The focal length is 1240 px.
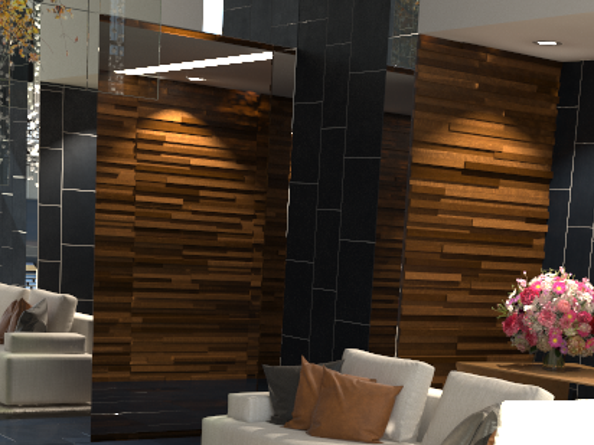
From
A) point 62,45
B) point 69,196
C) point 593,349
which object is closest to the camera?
point 62,45

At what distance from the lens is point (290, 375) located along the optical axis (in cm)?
711

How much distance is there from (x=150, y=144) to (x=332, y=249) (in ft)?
11.8

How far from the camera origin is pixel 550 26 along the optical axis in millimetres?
7617

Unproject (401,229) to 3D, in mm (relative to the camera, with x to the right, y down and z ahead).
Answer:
(687, 54, 8291)

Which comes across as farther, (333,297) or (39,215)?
(333,297)

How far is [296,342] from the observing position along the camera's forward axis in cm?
924

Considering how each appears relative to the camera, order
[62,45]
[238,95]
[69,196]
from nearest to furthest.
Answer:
[62,45] → [69,196] → [238,95]

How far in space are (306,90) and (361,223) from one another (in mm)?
1178

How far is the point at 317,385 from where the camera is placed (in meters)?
6.92

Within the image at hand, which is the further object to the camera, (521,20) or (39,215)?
(39,215)

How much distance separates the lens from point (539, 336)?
25.9 feet

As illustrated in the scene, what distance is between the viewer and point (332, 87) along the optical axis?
9.02m

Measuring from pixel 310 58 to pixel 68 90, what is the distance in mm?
1791

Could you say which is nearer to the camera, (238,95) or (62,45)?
(62,45)

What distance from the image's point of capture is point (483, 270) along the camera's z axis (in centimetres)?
867

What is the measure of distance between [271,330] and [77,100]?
224 centimetres

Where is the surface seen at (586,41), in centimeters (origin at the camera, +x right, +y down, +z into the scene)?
(180, -111, 801)

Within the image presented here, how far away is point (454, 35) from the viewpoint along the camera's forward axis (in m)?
8.22

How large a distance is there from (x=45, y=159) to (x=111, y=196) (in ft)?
11.4

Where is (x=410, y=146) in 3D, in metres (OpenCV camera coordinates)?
(0.74, -0.48, 8.28)

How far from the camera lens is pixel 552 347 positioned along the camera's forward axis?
7.85 meters

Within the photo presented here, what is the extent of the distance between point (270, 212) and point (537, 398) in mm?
3978
